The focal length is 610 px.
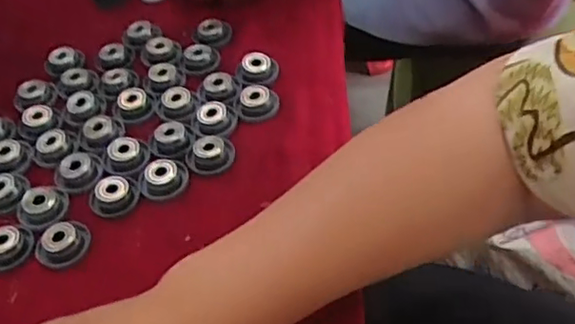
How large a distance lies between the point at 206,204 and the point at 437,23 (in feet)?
1.590

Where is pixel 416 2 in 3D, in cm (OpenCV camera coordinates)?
(15.5, -19.2, 73.8)

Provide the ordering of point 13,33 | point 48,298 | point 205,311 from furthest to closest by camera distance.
point 13,33
point 48,298
point 205,311

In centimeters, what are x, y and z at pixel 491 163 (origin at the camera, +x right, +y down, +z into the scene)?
(10.1, 0.1, 30.2)

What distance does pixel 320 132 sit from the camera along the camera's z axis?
0.439 m

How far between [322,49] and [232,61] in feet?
0.244

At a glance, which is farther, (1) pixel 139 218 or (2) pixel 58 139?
(2) pixel 58 139

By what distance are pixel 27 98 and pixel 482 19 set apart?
0.566 m

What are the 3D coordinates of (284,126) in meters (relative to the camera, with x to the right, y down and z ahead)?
(-0.002, -0.026, 0.448)

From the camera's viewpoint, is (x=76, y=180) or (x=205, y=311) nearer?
(x=205, y=311)

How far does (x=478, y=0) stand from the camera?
756 millimetres

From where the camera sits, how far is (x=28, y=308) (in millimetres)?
372

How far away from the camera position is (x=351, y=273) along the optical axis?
0.999 ft

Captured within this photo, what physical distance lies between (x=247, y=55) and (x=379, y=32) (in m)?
0.347

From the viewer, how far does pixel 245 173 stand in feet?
1.403

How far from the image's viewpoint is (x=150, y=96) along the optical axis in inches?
18.87

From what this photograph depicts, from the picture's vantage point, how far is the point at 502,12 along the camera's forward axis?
30.92 inches

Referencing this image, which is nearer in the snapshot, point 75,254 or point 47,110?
point 75,254

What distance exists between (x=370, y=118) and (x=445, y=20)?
804 millimetres

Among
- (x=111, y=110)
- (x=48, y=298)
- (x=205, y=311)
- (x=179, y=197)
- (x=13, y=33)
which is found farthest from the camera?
(x=13, y=33)

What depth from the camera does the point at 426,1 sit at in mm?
739

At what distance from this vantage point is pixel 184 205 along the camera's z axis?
0.410 metres

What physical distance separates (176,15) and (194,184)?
19.9 centimetres
